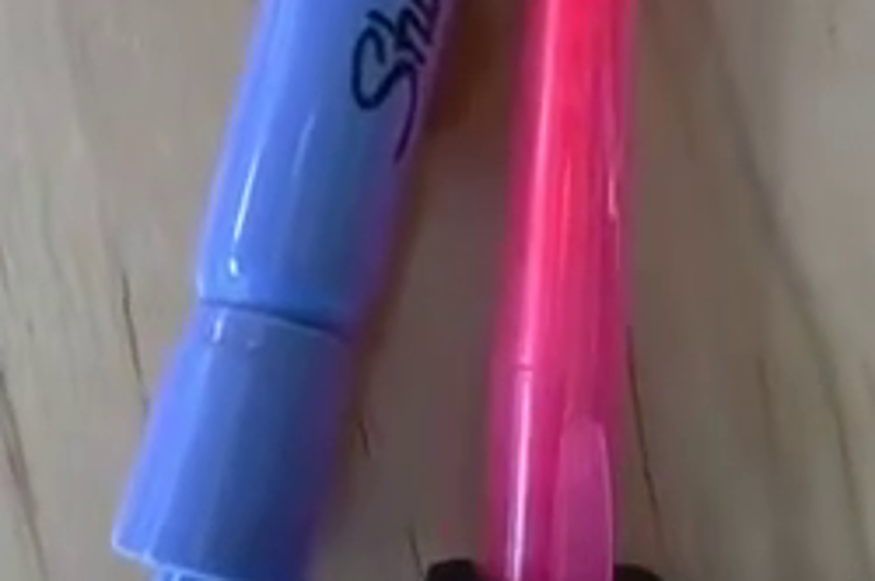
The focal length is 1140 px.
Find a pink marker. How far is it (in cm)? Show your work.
Pixel: (554, 320)
Opposite edges: (500, 301), (626, 308)
Span in the image = √((626 - 500)² + (308 - 301)²) = 126 px
Physical span ≈ 1.1 cm
Distance from the camera = focal length × physical span / span in the image = 1140 × 1.1 / 126 = 10.0 cm
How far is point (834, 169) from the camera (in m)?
0.10
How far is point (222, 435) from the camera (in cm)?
9.1
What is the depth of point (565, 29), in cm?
9.8
